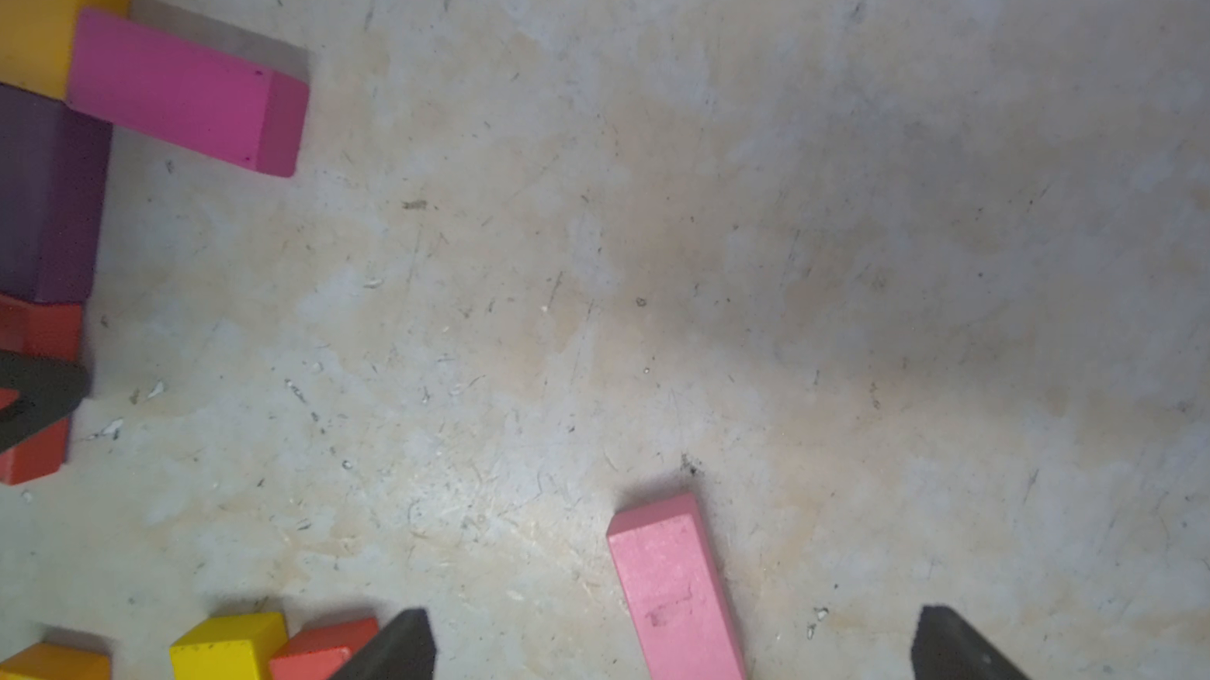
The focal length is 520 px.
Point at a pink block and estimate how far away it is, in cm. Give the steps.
Position in the image: (147, 81)
Edge pixels: (170, 142), (202, 46)
Span in pixels = √((202 - 170)² + (142 - 46)²) = 101 px
Actual span ≈ 2.7 cm
Distance = focal length × actual span / span in pixels = 520 × 2.7 / 101 = 13.9 cm
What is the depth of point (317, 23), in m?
0.159
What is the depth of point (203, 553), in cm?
18.2
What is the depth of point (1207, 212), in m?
0.154
